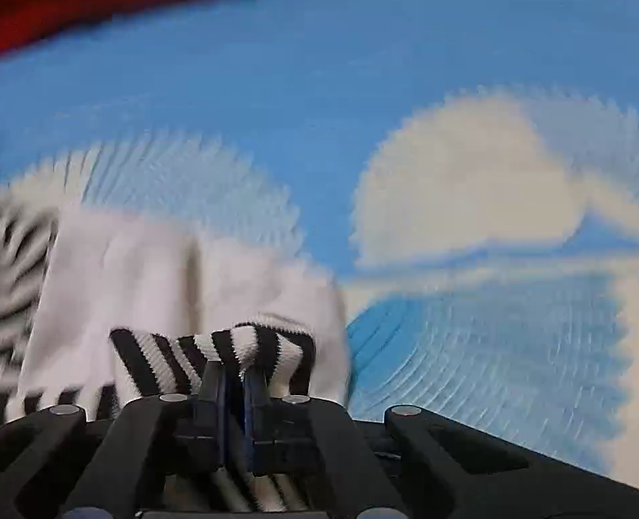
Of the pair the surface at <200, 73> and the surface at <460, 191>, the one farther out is the surface at <200, 73>.
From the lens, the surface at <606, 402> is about 0.19 m away.
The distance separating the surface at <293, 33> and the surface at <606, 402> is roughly 0.44 m.
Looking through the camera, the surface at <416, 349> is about 0.22 m away.
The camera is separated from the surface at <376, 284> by 0.25 m.
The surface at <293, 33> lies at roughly 0.48 m from the camera.
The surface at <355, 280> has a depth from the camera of 0.25 m.
